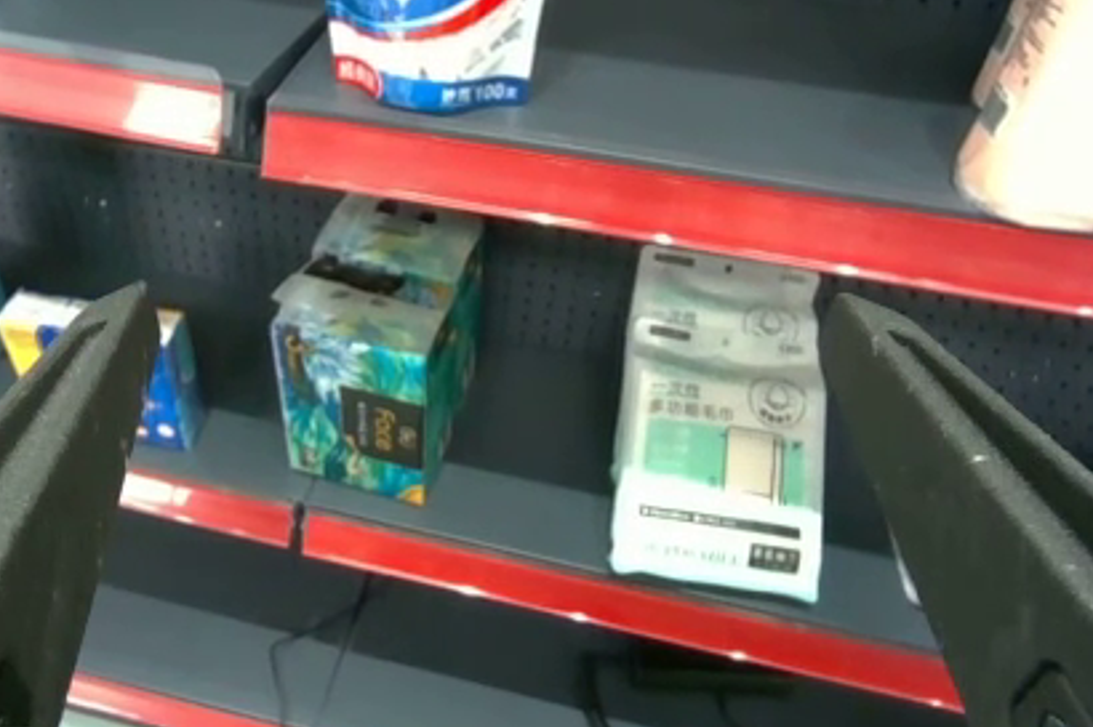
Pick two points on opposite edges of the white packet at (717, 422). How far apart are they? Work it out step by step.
Actual size ≈ 17.6 cm
Opposite edges: (620, 412), (824, 435)
Size in pixels = √((824 - 620)² + (435 - 412)²) = 205 px
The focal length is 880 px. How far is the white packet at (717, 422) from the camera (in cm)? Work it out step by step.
Depth = focal length · actual size / size in pixels = 880 · 17.6 / 205 = 75.6 cm
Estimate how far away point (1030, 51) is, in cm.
44.0
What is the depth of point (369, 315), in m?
0.69
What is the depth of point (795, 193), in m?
0.48
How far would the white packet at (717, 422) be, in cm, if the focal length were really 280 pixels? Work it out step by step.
Depth = focal length · actual size / size in pixels = 280 · 17.6 / 205 = 24.0 cm
